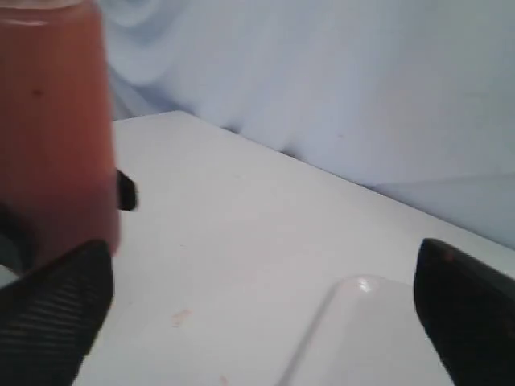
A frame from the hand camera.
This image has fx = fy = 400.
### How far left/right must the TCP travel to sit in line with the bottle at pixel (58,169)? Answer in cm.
left: 9.3 cm

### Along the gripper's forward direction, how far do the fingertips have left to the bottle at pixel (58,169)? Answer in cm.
approximately 7.6 cm

